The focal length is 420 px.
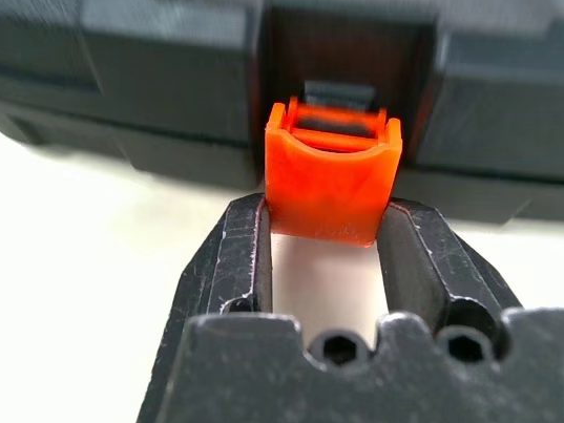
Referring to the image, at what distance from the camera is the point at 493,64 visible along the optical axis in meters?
0.07

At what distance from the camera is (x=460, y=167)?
0.304 ft

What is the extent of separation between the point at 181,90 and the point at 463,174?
0.07m

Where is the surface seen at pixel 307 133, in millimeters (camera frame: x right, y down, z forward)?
(5, -17, 89)

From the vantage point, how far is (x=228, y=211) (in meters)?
0.09

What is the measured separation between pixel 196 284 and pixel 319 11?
2.23 inches

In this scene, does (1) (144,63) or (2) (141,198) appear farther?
(2) (141,198)

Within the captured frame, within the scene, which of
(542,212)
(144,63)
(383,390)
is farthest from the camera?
(542,212)

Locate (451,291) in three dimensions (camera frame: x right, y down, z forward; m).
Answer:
(0.026, 0.012, 0.064)

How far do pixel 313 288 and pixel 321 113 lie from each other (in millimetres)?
51

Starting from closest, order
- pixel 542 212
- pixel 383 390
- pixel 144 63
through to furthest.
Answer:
pixel 383 390 → pixel 144 63 → pixel 542 212

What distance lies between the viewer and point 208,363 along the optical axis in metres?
0.05

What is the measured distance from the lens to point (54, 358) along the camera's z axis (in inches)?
4.05

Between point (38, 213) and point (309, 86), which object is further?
point (38, 213)

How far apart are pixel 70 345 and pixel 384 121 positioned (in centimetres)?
9.4

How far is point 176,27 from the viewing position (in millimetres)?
78

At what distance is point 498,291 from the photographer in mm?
65

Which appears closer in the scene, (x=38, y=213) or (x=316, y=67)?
(x=316, y=67)

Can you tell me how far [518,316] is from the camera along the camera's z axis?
2.24 inches

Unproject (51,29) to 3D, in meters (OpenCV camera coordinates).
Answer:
(-0.049, -0.039, 0.087)

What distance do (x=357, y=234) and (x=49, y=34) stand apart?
0.08m

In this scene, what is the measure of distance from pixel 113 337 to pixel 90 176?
0.06 meters

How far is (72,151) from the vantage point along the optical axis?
142 mm
